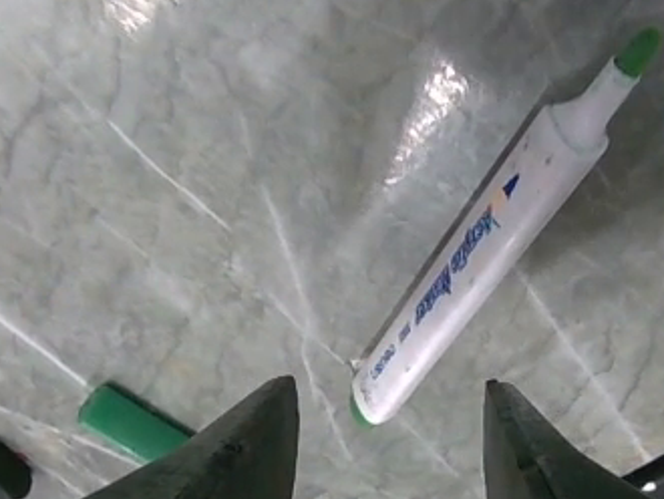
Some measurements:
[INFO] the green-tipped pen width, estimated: 0.015 metres.
